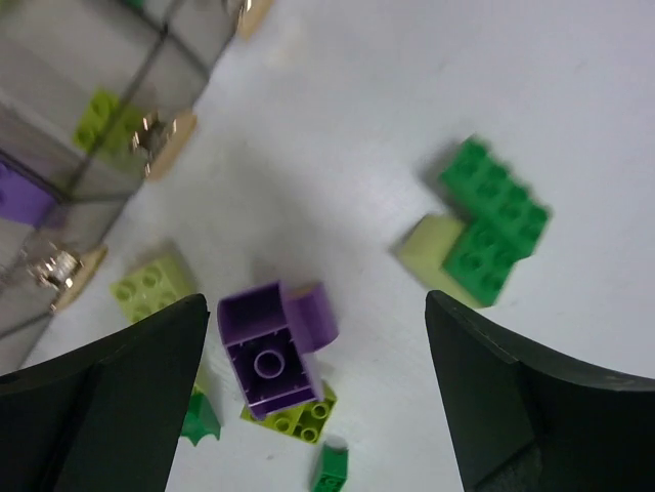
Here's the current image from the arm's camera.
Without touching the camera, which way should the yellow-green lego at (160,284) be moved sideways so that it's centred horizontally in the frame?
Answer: right
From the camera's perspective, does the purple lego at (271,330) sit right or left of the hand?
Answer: left
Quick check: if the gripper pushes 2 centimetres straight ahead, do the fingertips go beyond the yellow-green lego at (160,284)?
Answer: nope
